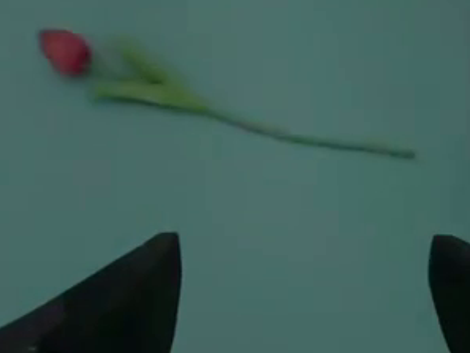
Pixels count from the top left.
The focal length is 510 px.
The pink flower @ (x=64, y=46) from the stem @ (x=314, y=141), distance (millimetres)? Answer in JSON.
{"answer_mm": 225}
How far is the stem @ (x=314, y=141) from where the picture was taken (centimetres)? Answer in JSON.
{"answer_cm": 42.9}
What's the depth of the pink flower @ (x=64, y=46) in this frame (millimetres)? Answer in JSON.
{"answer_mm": 430}
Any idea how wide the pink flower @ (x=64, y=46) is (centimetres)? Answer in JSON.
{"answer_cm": 3.8}
